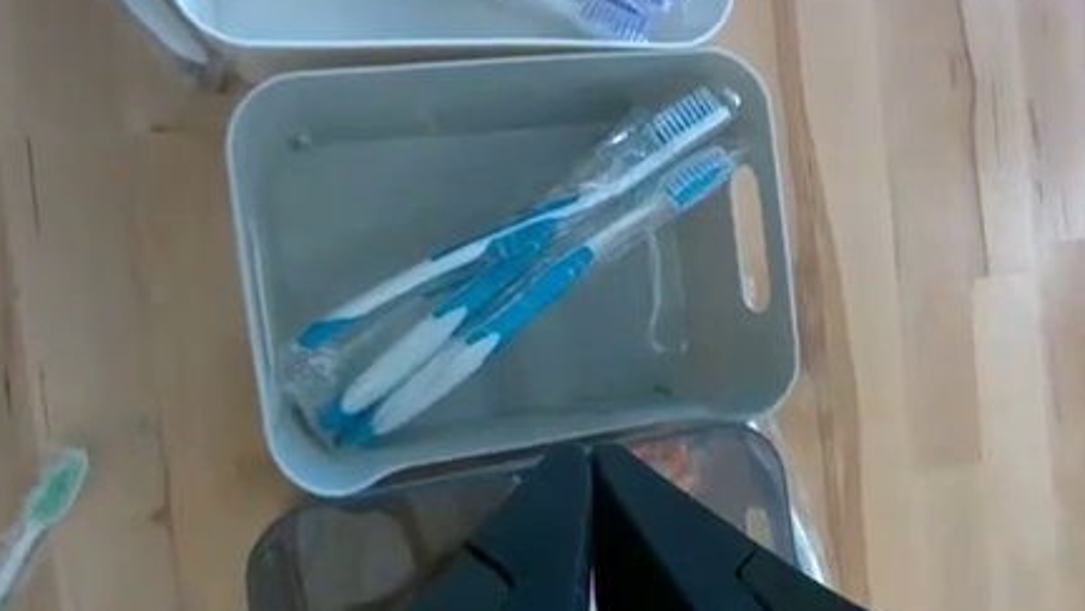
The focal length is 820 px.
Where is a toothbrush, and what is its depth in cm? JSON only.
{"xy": [691, 182], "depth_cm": 31.0}
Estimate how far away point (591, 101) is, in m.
0.328
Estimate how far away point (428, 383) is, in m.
0.316
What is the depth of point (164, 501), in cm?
33.0
